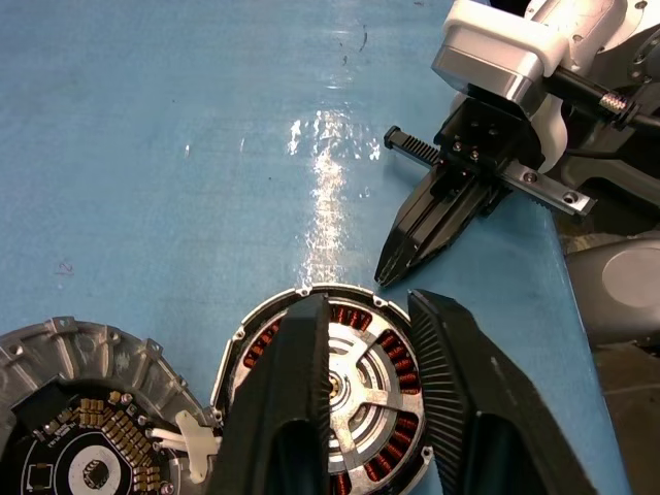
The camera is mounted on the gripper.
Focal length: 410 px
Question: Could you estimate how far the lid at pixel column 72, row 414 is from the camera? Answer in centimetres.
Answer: approx. 10.9 centimetres

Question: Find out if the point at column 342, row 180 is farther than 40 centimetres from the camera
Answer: no

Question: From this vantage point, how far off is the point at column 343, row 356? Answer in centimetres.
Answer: approx. 15.7 centimetres

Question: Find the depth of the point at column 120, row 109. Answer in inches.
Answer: approx. 10.5 inches

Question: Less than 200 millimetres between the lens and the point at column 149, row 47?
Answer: no

